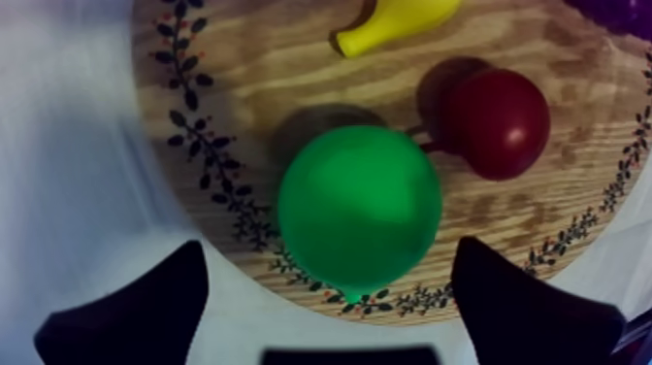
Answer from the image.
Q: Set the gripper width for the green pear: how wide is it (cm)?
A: Roughly 7.0 centimeters.
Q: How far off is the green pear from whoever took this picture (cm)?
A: Roughly 14.2 centimeters from the viewpoint.
